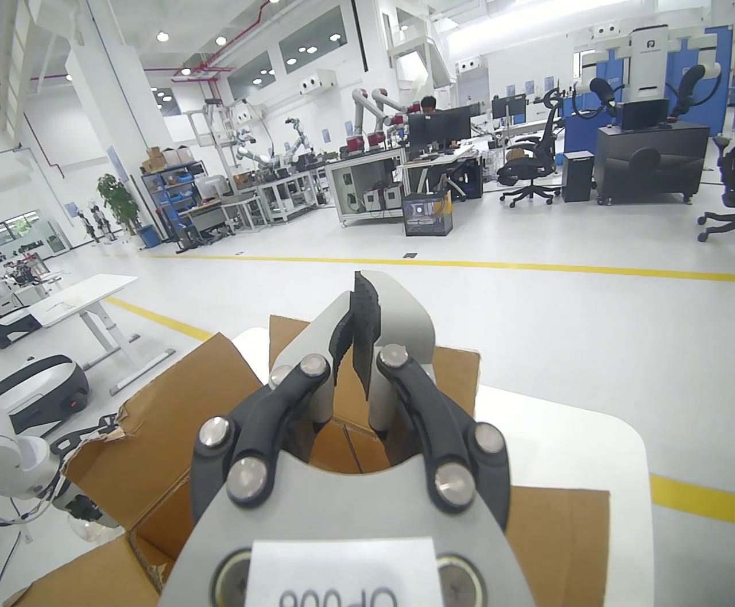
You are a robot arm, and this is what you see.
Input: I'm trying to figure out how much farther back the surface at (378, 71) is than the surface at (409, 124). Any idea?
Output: Approximately 2.98 meters.
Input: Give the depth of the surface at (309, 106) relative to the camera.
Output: Approximately 6.52 meters.
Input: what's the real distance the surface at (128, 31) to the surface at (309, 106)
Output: Approximately 3.82 meters.
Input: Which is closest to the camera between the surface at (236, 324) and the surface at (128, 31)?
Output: The surface at (236, 324).
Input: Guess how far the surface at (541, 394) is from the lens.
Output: Approximately 1.12 meters.
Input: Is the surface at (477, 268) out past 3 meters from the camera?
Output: No.
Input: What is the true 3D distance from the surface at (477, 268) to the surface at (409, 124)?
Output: Approximately 1.81 meters.
